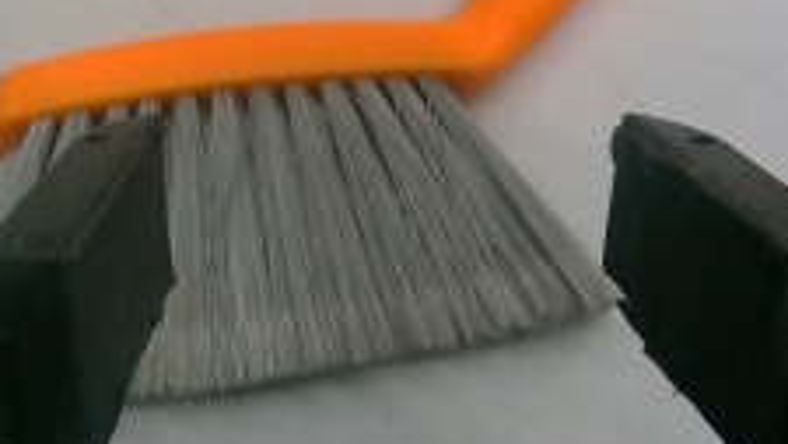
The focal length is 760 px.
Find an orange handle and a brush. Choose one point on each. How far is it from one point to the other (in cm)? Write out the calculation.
Orange handle: at (460, 47), depth ≈ 18.3 cm
Brush: at (376, 249), depth ≈ 16.1 cm
Offset in the image plane ≈ 5.0 cm
Depth offset = 18.3 − 16.1 = 2.2 cm
Total distance = √(offset in the image plane² + depth offset²) = √(5.0² + 2.2²) = 5.5 cm
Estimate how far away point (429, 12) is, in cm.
20.7
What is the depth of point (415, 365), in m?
0.159
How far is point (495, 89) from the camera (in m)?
0.196
